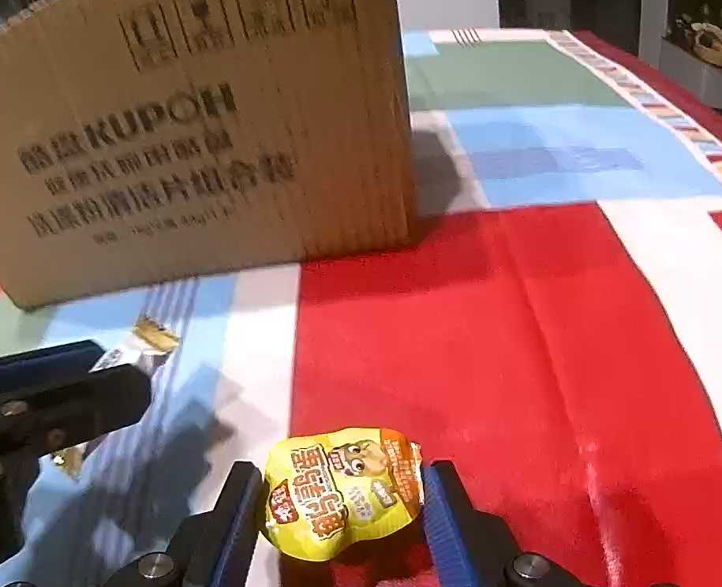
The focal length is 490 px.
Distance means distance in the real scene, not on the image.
> how far away is the spot at pixel (665, 315) from the spot at pixel (12, 459)
8.9 inches.
> the depth at the spot at pixel (402, 366)?
7.0 inches.
> For this image, is the spot at pixel (13, 314) less than 22 inches away from the camera?
Yep.
> Compare the depth of the spot at pixel (460, 527) and the spot at pixel (130, 192). Which is farther?
The spot at pixel (130, 192).
> Is the spot at pixel (12, 459) nearer to the camera than the spot at pixel (665, 315), or the other way round?
The spot at pixel (12, 459).
